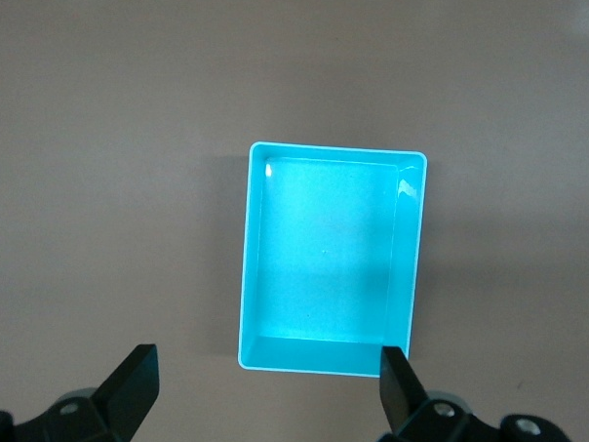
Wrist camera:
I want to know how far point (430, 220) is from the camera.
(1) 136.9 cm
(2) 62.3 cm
2
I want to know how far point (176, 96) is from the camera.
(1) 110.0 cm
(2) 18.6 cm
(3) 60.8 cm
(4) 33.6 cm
3
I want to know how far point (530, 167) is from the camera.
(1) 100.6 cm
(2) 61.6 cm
2
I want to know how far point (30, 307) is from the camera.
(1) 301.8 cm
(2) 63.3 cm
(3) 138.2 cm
2
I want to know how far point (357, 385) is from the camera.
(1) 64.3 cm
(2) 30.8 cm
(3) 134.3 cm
1
